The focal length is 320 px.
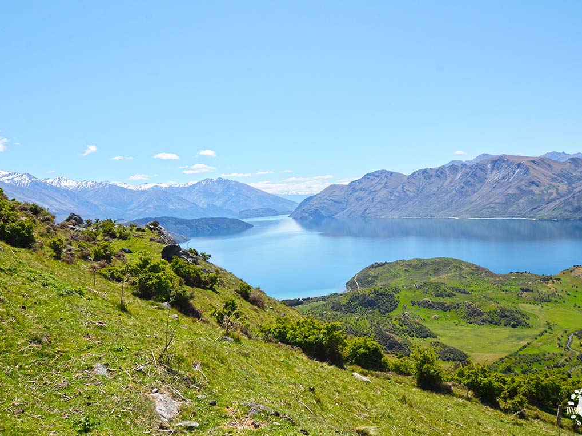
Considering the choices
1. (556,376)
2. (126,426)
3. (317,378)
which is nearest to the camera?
(126,426)

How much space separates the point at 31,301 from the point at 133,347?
18.3 feet

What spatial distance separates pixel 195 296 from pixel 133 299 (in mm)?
15294

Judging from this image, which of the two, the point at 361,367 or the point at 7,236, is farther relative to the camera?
the point at 361,367

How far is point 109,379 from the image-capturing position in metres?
12.1

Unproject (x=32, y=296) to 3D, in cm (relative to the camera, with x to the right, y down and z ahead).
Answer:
(-1304, 399, 1609)

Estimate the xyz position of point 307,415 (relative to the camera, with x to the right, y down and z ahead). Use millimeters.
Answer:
(787, 9375, 15174)

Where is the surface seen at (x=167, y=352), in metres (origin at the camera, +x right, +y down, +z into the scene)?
(-5.95, 6.51, 15.40)

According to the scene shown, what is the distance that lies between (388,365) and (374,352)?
3296 millimetres

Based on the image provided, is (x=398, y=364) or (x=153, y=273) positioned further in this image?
(x=398, y=364)

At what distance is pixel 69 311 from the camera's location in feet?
53.7

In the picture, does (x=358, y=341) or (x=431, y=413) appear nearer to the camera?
(x=431, y=413)

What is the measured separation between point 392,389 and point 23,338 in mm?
24821

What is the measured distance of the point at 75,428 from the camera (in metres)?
9.32

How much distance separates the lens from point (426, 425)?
19662 mm

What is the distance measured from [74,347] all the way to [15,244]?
2008cm

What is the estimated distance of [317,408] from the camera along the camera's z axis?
54.9 ft

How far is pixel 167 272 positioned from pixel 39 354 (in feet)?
86.2

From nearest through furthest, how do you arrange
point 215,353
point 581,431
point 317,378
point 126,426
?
1. point 126,426
2. point 215,353
3. point 317,378
4. point 581,431

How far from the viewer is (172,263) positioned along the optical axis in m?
47.8

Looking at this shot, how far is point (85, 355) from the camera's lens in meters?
13.1

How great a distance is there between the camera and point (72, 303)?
17.7m

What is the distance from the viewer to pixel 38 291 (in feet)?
55.8
